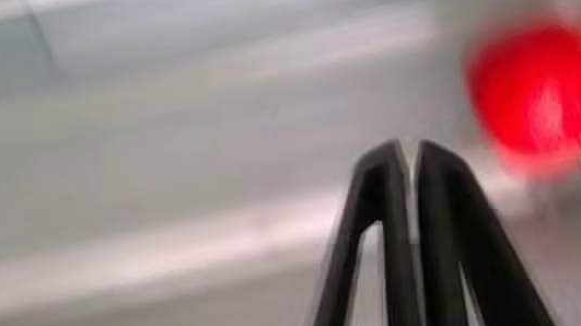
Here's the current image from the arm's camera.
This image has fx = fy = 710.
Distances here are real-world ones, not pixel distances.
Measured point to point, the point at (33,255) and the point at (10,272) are 0.6 in apart.
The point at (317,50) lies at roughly 15.0 in from the camera.
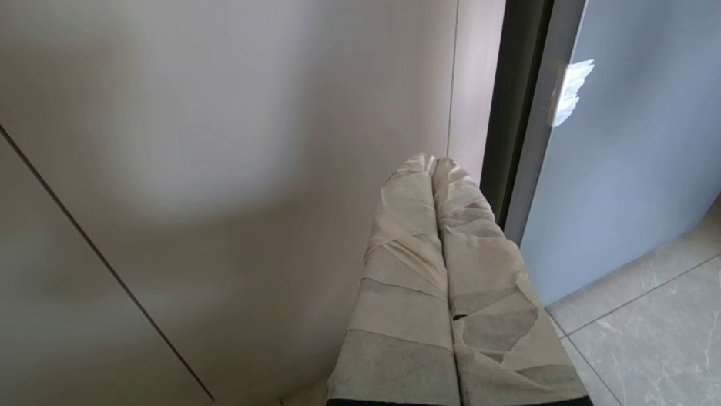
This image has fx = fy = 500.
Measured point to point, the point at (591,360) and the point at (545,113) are 25.0 in apart.
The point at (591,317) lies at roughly 42.0 in from the camera.
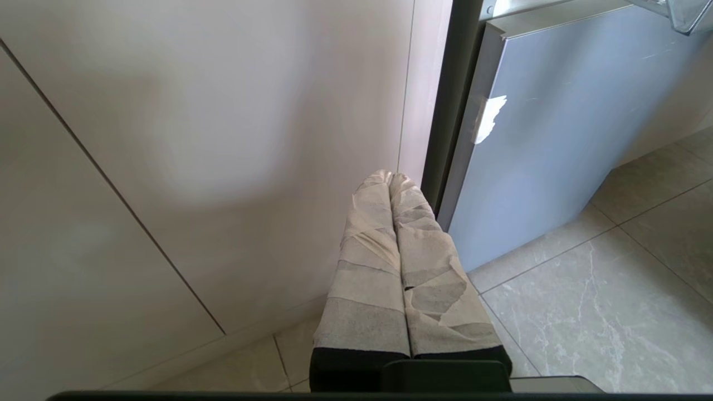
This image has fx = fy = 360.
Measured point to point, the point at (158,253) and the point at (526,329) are 37.4 in apart.
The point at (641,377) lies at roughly 36.7 in from the camera.
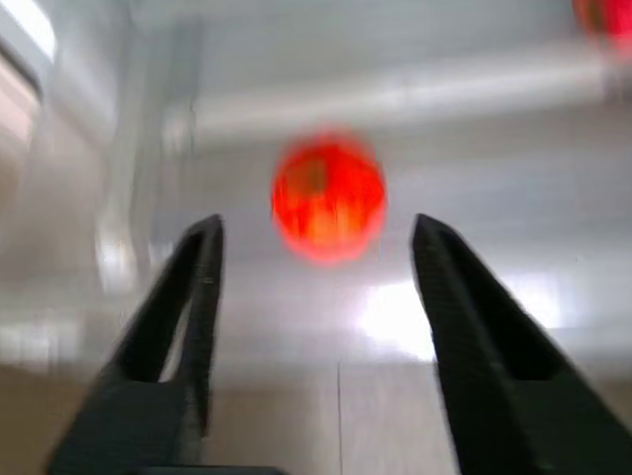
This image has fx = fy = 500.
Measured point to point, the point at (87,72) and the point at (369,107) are 9.1 in apart.
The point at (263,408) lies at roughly 45.0 in from the camera.
